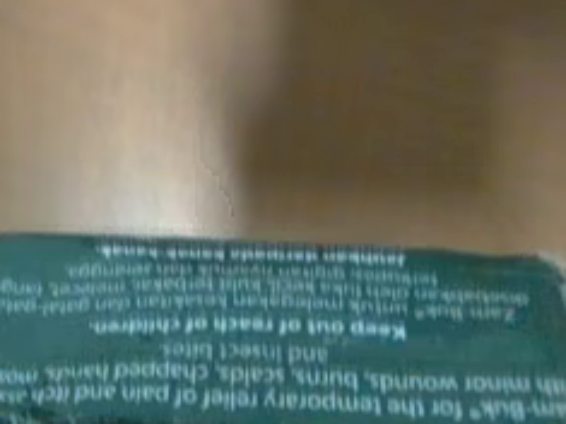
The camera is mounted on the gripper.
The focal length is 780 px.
Question: Has the point at x=360, y=405 got more than 100 mm of space between it and the camera?
1) No 2) Yes
Answer: 1) No

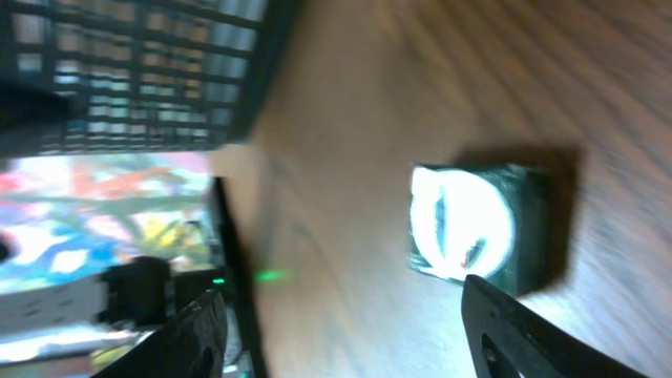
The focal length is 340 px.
Question: Has the point at x=483, y=316 got more than 50 mm of space between it and the camera?
1) No 2) Yes
Answer: 2) Yes

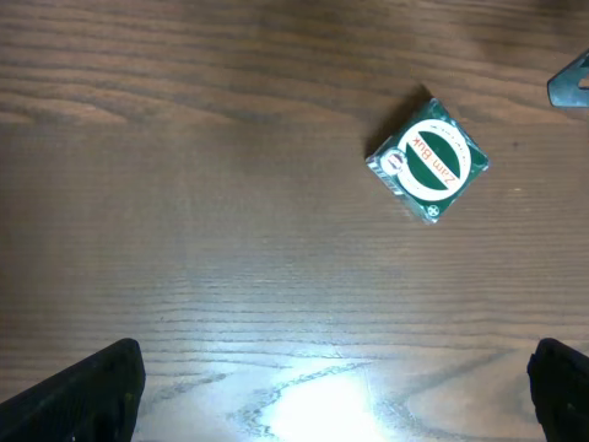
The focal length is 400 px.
Question: Has the point at x=485, y=102 got more than 200 mm of space between it and the camera?
1) Yes 2) No
Answer: 1) Yes

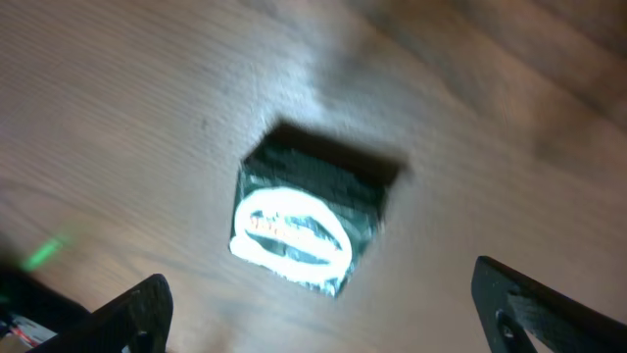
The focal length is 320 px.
Question: Has the point at x=536, y=208 got more than 300 mm of space between it and the camera?
1) Yes 2) No
Answer: 2) No

